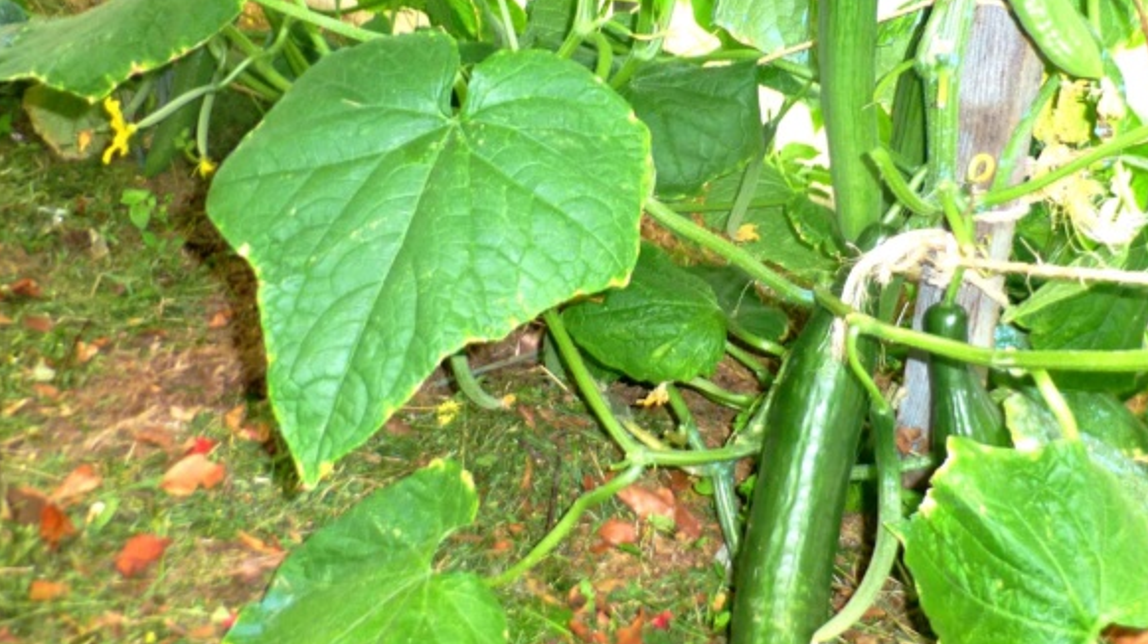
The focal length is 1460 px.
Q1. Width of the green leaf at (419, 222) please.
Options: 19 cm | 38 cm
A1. 19 cm

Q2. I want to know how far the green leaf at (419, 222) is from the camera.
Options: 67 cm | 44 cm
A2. 67 cm

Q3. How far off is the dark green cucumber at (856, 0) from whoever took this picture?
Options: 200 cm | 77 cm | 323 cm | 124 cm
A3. 77 cm

